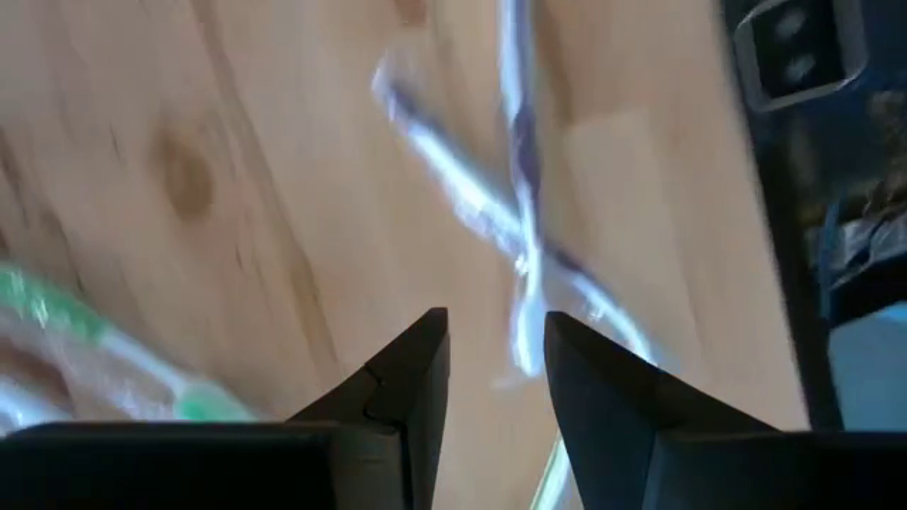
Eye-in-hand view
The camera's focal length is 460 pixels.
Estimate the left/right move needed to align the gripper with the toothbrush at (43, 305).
Left: 15.6 cm
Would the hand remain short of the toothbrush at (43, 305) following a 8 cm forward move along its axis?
No
